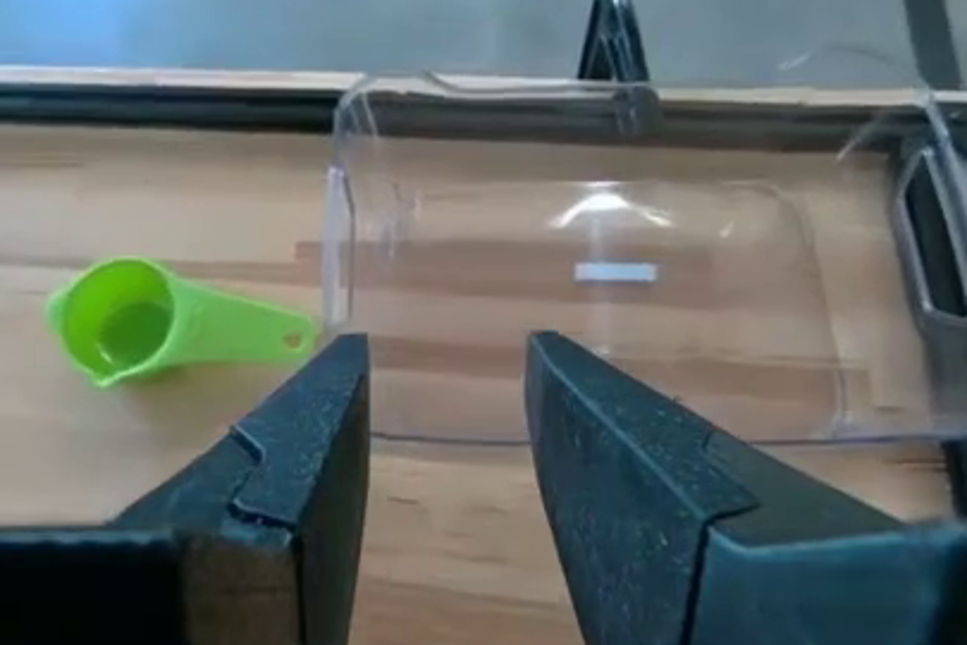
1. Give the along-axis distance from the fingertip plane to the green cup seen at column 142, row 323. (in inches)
Roughly 11.4 inches.
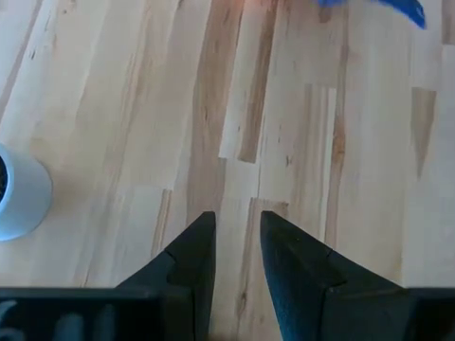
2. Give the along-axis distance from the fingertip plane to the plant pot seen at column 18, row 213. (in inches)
Roughly 6.7 inches.
